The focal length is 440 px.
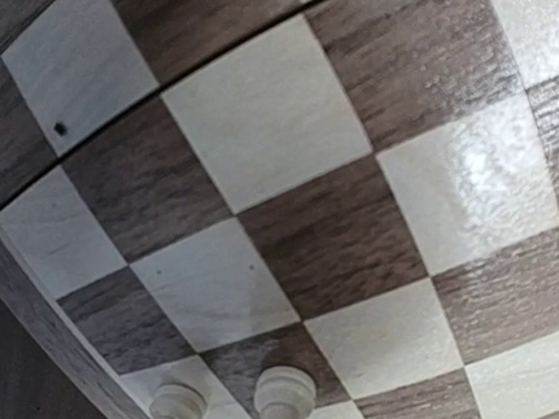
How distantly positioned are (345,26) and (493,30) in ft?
0.085

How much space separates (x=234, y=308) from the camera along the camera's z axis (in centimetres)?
9.9

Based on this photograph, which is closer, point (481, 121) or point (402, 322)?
point (481, 121)

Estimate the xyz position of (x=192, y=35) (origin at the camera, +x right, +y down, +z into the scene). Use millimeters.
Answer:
(-16, -32, 74)

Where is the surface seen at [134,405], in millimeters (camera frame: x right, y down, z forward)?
(-46, 61, 123)

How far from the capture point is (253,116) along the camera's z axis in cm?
7.9

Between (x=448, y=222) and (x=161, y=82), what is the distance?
6.2cm

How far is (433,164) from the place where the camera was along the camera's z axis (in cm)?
7.7

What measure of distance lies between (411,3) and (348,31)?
0.012 meters

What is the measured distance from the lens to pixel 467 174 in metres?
0.077

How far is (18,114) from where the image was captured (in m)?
0.086

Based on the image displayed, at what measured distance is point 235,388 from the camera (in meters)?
0.111

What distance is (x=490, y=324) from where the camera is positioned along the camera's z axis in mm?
90

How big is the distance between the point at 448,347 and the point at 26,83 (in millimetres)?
114

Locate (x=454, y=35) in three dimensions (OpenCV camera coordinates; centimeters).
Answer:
(3.0, -3.0, 6.7)

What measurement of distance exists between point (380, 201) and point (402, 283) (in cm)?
2.0

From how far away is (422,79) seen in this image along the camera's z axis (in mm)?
72

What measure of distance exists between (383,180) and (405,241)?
14 millimetres

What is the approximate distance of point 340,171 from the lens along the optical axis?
81 millimetres
